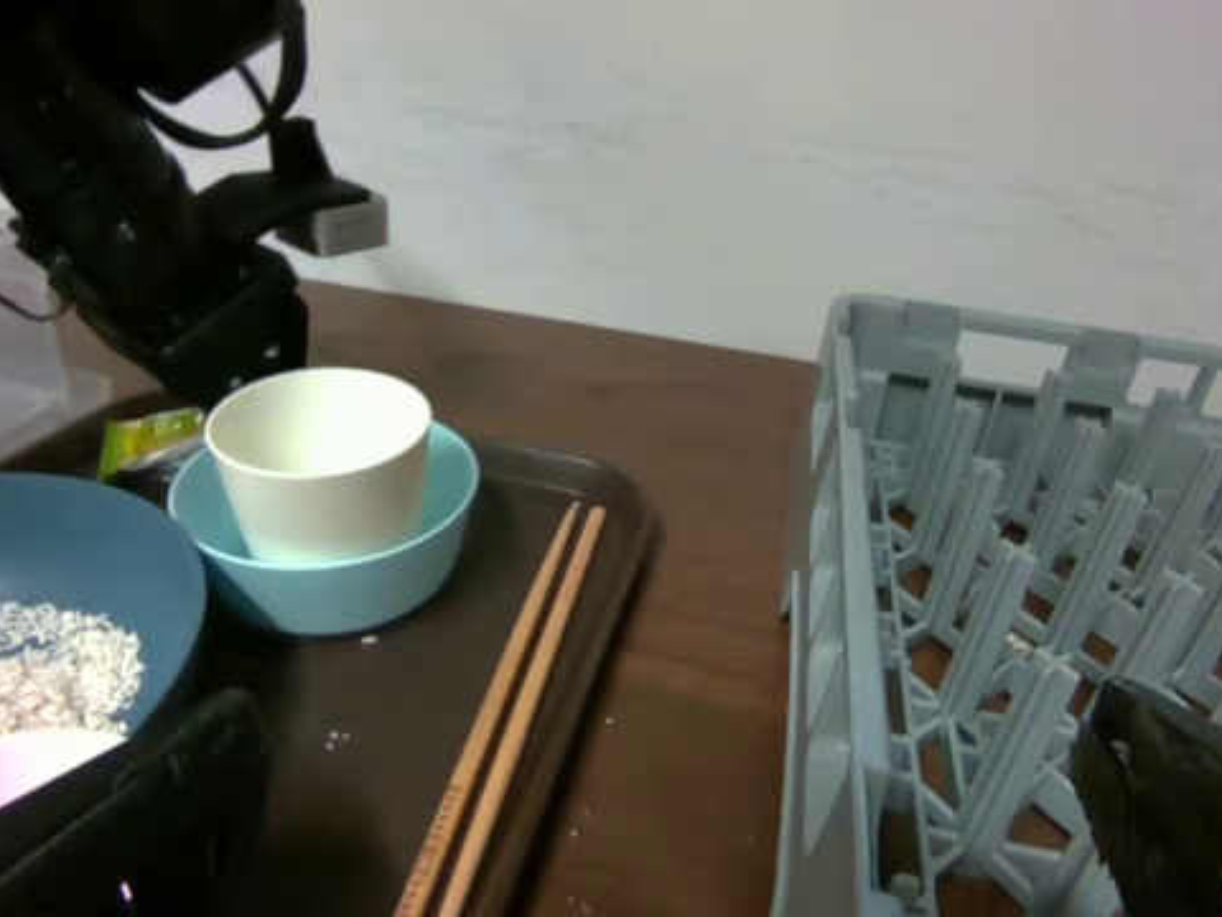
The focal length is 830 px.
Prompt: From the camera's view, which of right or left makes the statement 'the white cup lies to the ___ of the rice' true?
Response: right

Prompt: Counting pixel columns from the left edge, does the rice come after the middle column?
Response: no

